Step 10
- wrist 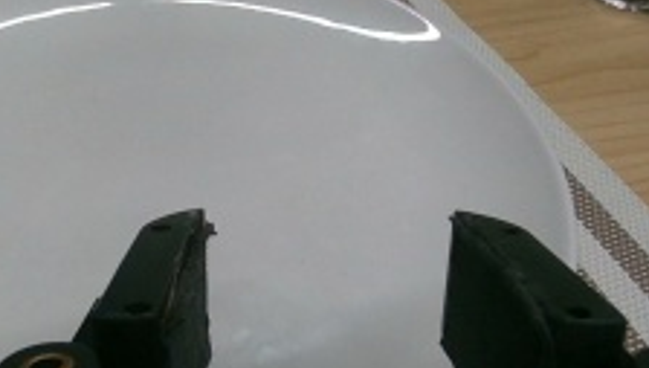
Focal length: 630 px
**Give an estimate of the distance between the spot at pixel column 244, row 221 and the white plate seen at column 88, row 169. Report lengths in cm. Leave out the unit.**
4.5

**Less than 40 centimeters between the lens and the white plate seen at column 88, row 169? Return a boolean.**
True

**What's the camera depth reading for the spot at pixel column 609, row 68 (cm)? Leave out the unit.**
25.5

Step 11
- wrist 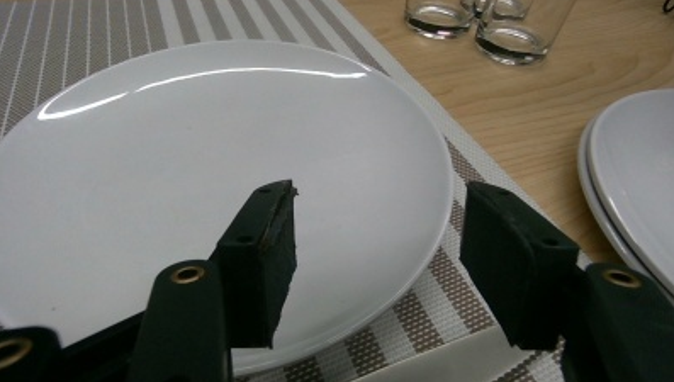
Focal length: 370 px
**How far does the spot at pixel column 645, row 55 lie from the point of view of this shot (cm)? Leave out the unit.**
30.1

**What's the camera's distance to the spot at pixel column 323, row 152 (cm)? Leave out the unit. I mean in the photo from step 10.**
18.7

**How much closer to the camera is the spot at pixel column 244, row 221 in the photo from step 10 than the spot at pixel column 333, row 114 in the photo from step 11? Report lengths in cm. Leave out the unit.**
4.7

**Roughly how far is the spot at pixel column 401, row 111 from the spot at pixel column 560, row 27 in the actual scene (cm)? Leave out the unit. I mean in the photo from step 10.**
10.7

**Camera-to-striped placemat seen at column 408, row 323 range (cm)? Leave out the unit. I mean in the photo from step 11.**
13.8

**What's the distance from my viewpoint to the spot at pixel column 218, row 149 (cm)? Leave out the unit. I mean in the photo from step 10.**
18.0

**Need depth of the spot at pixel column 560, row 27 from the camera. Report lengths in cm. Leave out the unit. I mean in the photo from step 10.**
27.1

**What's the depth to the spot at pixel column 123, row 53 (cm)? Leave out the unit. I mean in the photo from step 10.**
20.2

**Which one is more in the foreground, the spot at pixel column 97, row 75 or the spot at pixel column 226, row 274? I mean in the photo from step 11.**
spot at pixel column 226, row 274

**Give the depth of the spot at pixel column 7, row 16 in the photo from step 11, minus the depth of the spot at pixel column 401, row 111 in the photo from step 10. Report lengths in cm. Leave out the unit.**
7.3

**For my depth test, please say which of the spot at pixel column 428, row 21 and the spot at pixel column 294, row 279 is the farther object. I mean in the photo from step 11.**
spot at pixel column 428, row 21

